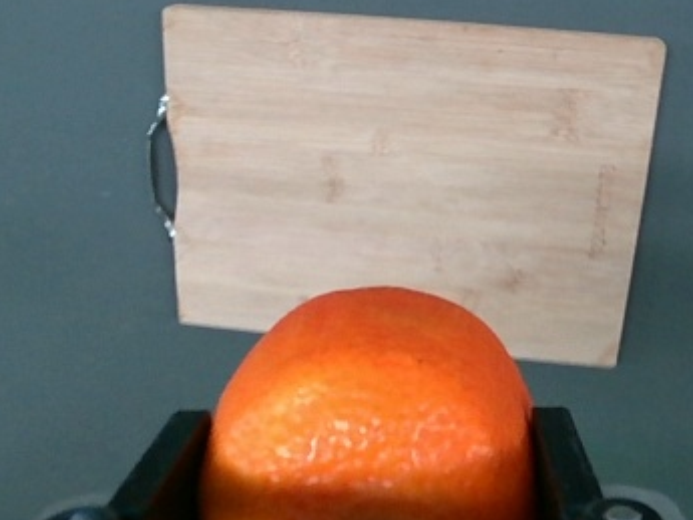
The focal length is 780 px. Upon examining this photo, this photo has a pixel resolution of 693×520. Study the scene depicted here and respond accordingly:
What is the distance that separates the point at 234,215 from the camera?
1.869ft

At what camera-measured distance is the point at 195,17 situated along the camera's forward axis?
1.693 feet

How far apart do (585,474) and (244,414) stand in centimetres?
5.9

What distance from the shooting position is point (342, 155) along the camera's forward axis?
533 mm

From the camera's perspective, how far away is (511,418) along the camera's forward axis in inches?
5.60

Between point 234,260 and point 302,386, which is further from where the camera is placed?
point 234,260

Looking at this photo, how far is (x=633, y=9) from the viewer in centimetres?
46.9

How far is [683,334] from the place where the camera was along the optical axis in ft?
1.816

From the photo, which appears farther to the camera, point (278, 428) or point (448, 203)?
point (448, 203)

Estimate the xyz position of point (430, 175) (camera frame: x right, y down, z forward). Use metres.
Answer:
(0.058, -0.058, 0.526)

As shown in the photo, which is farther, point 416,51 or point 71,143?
point 71,143

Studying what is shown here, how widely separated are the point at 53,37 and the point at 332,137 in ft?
0.684

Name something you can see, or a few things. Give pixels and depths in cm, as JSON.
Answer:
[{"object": "board", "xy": [414, 177], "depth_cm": 52.9}, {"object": "orange", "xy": [372, 464], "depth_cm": 13.0}]

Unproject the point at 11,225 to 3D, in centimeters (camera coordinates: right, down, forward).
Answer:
(-25.5, -2.8, 62.0)

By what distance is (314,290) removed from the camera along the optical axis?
58.1 cm

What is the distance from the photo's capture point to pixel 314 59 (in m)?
0.510

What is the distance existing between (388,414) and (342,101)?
1.336 feet
